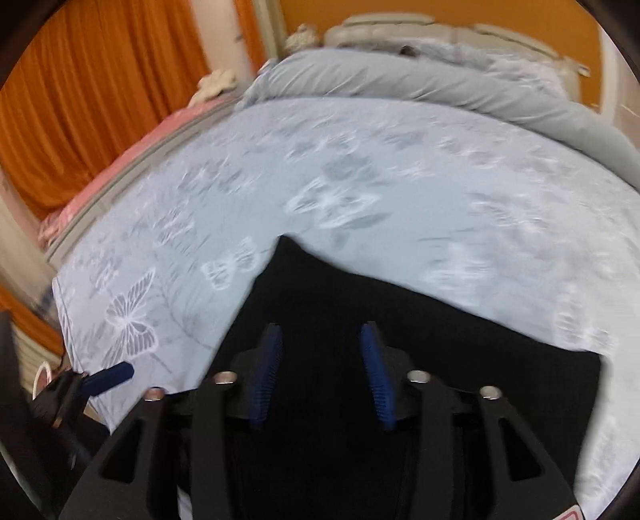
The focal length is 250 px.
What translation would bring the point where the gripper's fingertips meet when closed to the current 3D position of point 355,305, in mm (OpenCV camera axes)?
(26, -8, 66)

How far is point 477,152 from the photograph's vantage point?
376 mm

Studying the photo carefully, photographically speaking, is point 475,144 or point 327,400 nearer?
point 327,400

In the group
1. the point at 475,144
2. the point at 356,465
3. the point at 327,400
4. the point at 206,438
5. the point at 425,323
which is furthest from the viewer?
the point at 475,144

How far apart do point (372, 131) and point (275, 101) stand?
0.686 m

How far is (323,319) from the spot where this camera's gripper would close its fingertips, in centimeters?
6.2

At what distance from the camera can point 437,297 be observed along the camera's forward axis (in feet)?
0.697

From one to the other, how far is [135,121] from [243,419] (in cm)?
237.1

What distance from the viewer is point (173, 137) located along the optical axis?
50.61 inches

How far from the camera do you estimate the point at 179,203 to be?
0.424 m

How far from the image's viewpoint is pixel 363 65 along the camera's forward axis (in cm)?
70.1

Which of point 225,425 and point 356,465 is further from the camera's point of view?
point 356,465

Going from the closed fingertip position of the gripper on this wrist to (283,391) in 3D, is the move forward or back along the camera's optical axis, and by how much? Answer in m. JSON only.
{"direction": "forward", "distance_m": 0.033}

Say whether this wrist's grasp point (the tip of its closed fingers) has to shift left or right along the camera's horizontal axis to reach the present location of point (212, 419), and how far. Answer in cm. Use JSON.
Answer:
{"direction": "left", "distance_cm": 3.1}

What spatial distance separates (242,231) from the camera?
0.323 meters

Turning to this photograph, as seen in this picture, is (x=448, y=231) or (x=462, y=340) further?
(x=448, y=231)

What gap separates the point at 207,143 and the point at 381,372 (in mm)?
819

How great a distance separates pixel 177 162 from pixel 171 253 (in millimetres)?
457

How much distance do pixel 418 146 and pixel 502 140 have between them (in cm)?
25.1

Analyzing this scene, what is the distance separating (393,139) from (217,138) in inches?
21.92

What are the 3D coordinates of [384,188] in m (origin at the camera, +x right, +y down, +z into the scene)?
(0.089, -0.115, 0.331)

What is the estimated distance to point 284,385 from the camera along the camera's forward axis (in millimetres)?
165

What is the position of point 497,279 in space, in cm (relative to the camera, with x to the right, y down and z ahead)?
(18.0, 1.0, 20.8)

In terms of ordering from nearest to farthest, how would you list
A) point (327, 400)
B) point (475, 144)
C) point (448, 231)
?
point (327, 400) < point (448, 231) < point (475, 144)

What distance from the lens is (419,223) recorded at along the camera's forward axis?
0.906 feet

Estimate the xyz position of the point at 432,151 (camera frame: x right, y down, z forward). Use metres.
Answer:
(0.204, -0.217, 0.388)

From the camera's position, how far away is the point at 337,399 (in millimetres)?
154
